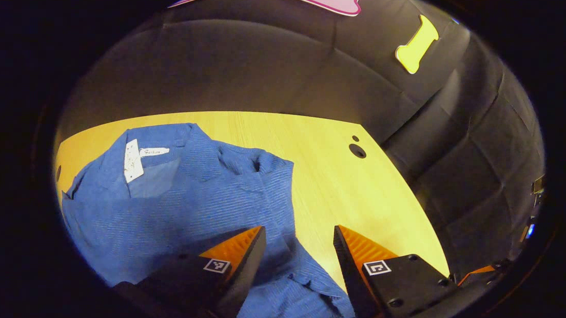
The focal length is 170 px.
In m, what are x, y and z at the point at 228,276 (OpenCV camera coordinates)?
(-0.031, 0.068, 0.062)

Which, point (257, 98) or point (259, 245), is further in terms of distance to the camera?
point (257, 98)

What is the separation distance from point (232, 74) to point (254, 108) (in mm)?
111

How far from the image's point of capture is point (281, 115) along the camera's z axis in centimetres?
38.1

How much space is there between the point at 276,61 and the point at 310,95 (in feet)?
0.390

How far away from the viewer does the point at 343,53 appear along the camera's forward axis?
23.8 centimetres

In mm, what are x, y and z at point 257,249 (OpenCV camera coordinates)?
(-22, 80, 111)

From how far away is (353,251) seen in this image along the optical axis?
87 millimetres

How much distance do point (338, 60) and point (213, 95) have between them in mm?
255

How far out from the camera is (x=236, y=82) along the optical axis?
274 millimetres

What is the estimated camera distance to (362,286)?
2.09 inches

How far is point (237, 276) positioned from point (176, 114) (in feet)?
1.163

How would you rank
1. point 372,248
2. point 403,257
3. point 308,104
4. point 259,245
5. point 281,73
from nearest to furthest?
point 403,257 → point 372,248 → point 259,245 → point 281,73 → point 308,104

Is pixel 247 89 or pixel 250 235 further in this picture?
pixel 247 89

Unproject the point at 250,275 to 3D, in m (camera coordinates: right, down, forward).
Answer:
(-0.025, 0.088, 0.083)

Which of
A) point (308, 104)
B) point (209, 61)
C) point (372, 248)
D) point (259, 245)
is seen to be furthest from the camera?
point (308, 104)

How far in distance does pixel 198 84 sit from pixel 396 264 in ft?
1.218

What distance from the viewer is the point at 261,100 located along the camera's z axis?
332mm

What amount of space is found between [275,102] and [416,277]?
37.9 cm

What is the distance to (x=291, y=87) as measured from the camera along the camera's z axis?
0.314 metres

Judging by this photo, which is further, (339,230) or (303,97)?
(303,97)

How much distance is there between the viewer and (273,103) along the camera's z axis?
0.346 metres

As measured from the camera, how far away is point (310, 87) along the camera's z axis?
31.8 cm
